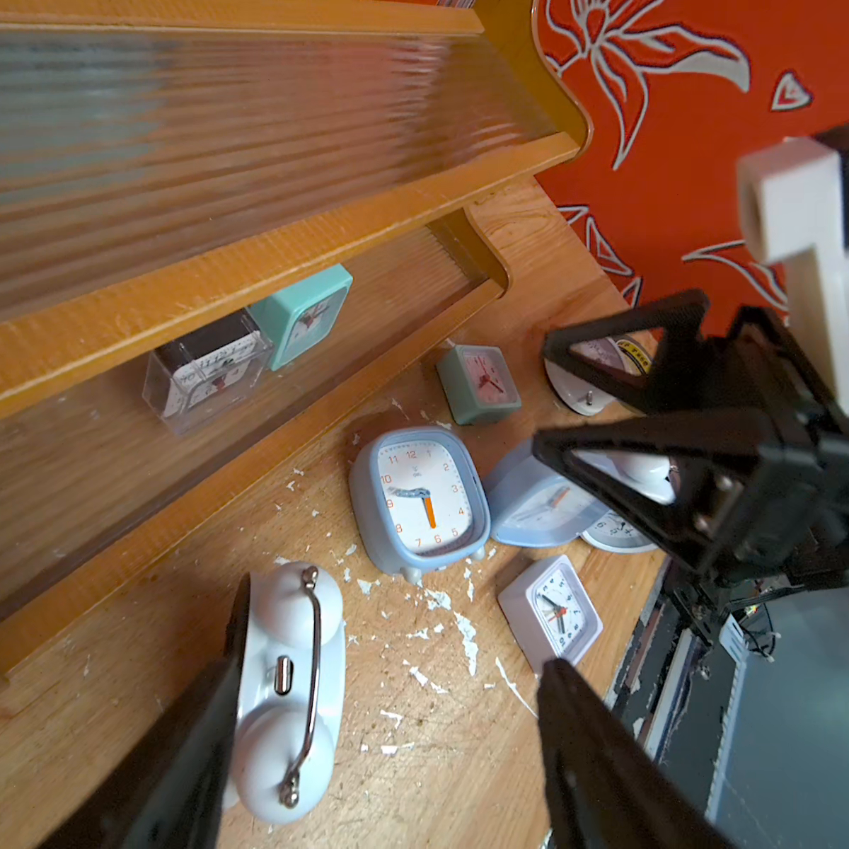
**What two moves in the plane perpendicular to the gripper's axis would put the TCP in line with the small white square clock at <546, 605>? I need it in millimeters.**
122mm to the right and 191mm down

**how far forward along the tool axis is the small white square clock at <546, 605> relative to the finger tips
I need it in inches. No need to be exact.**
7in

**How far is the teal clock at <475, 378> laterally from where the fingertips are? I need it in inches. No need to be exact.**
3in to the right

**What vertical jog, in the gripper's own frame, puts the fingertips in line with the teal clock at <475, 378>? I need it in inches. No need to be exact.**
3in down

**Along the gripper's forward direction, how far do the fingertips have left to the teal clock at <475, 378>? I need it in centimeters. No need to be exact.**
32cm

